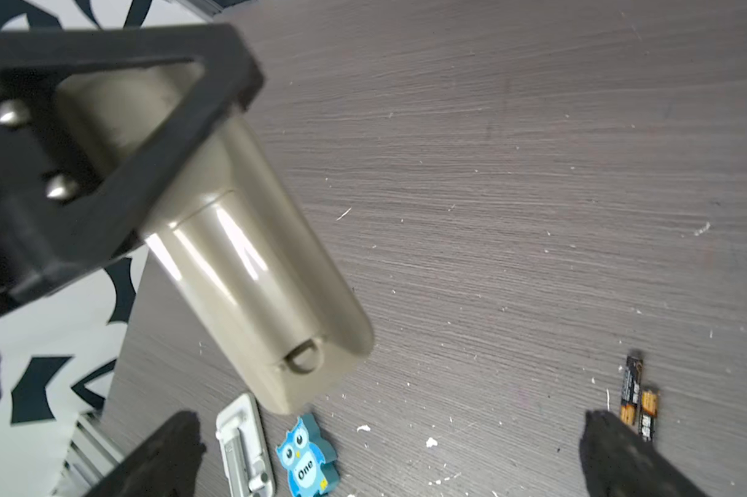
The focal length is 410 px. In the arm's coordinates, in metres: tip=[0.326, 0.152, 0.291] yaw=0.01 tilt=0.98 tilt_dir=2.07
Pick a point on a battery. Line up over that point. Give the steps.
Battery: at (631, 386)
Going straight down, the gripper lands at: (604, 380)
Offset right in the image: about 0.019 m
Offset up in the image: about -0.003 m
Image right, in the arm's axes = (cos(yaw), sin(yaw)) = (cos(0.01), sin(0.01)) = (1.000, 0.010)
Image up, in the arm's axes = (-sin(yaw), cos(yaw)) = (-0.010, 1.000)
Move = offset right * image right + offset up * image up = 0.019 * (1.000, 0.010) + (-0.003) * (-0.010, 1.000) = (0.019, -0.003) m
New position = tip + move = (0.326, 0.152) + (0.019, -0.003) = (0.345, 0.149) m
Distance to move = sqrt(0.019^2 + (-0.003)^2) = 0.019 m
Lined up already (within 0.02 m)? 0.019 < 0.02, so yes
